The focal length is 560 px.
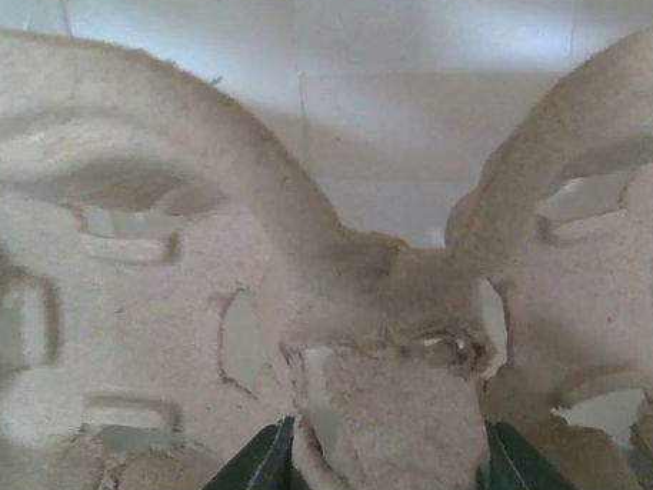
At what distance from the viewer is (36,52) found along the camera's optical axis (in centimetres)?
7.5

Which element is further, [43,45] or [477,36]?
[477,36]

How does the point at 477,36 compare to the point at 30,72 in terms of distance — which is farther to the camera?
the point at 477,36

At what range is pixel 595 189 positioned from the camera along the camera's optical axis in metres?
0.098

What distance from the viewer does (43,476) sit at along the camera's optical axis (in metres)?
0.116

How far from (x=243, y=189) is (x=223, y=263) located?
0.036m

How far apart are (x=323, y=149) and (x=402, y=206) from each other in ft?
0.144

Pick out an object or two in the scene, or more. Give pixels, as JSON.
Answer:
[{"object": "moulded pulp cup carrier", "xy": [207, 183]}]

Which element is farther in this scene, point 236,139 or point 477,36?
point 477,36

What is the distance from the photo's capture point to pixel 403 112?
0.819 ft

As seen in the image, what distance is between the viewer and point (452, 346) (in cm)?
7.9

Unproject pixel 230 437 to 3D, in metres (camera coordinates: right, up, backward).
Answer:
(-0.019, -0.039, -0.114)

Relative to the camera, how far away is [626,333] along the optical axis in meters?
0.107

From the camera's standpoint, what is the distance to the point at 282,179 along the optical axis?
7.2 centimetres

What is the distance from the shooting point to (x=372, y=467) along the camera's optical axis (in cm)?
7.5

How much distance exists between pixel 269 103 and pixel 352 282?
0.191 m

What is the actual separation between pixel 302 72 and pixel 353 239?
194 mm

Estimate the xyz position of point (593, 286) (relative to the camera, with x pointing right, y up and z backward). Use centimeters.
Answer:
(5.1, -0.8, -10.4)
